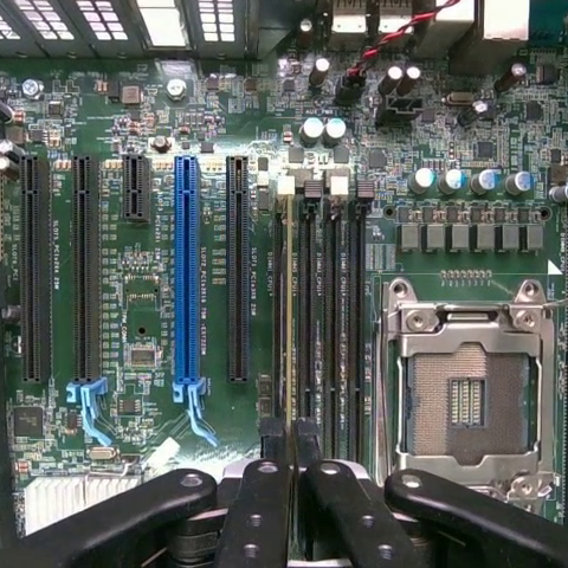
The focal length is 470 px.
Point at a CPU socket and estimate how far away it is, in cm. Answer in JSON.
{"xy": [471, 397], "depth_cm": 19.3}
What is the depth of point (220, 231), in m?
0.192
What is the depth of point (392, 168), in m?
0.193
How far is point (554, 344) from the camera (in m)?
0.196
